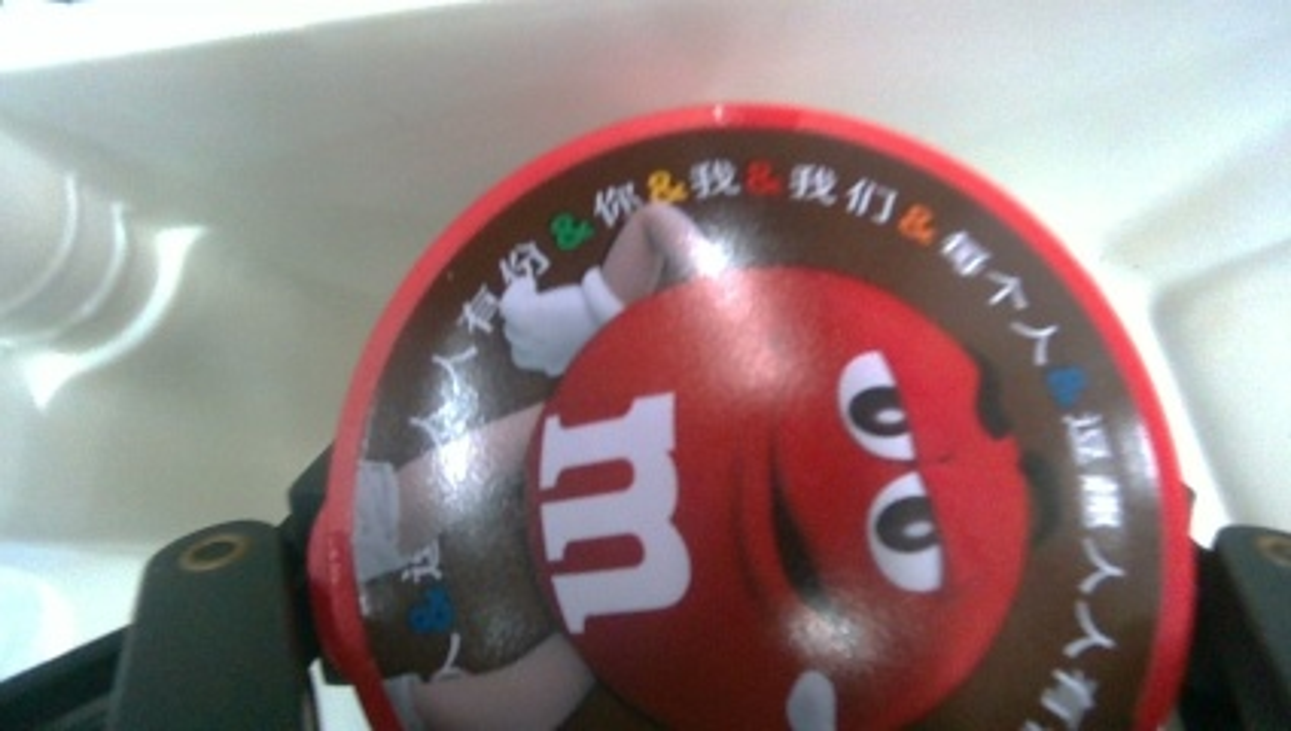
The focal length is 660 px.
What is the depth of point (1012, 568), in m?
0.047
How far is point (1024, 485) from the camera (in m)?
0.048
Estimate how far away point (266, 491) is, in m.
0.099
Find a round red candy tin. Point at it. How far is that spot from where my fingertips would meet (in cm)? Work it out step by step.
Where the fingertips would meet: pixel (696, 403), depth ≈ 11.2 cm
Round red candy tin: pixel (756, 485), depth ≈ 4.7 cm
Ahead = object depth − fingertip depth = 4.7 − 11.2 = -6.5 cm
Right of the fingertips ≈ -0.1 cm
Down from the fingertips ≈ 0.2 cm
Distance = √(ahead² + right² + down²) = √((-6.5)² + (-0.1)² + 0.2²) = 6.5 cm
